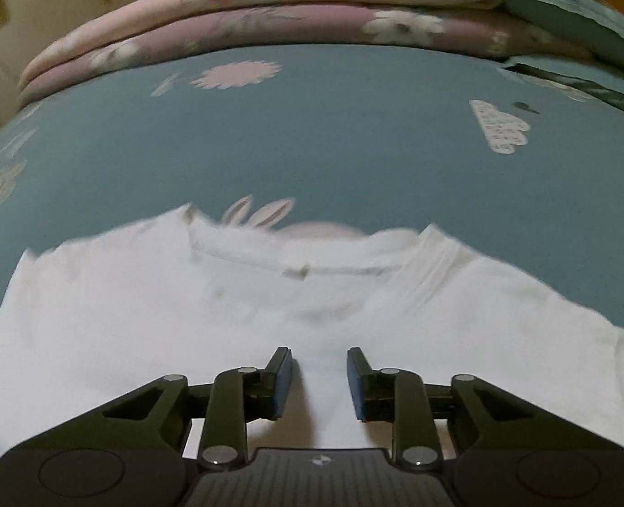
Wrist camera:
Judging from the image, how far is the collar near [296, 261] from the spot at [234, 198]? Give it in centimeters. Answer in JSON. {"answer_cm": 8.9}
Please verify whether the lens is less than 31cm from the spot at [180, 25]. Answer in JSON. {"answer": false}
how far away is the shirt near [104, 321] from the camera in this shot
Give it in centimeters. Answer in JSON. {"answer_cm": 19.0}
How far is the spot at [48, 191] from the shirt near [104, 321]? Give it in centimeters. Answer in JSON. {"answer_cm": 26.6}
distance from camera to the collar near [296, 261]? Give it in centimeters. Answer in JSON. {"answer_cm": 20.8}
Figure out whether the spot at [234, 198] or the spot at [48, 191] is nearer the camera. Answer in JSON. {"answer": "spot at [234, 198]"}
what's the real distance the spot at [396, 360] to the spot at [461, 314]
Give it in centimeters. Answer in JSON. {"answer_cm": 4.7}
Which has the lower depth value, the spot at [396, 360] or the spot at [489, 259]? Answer in JSON. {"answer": "spot at [396, 360]"}
